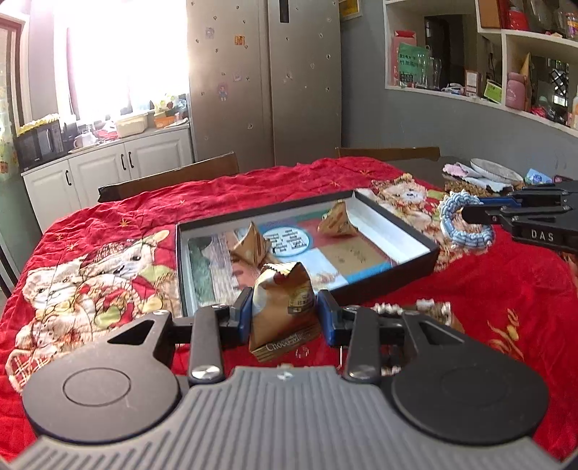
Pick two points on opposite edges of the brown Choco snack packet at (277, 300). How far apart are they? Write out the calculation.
Real size ~ 4.9 cm
Opposite edges: (271, 263), (287, 351)
Apparent size = sqrt((287 - 271)**2 + (351 - 263)**2) = 89 px
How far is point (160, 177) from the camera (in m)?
0.792
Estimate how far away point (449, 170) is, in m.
0.747
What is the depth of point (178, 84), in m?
1.788
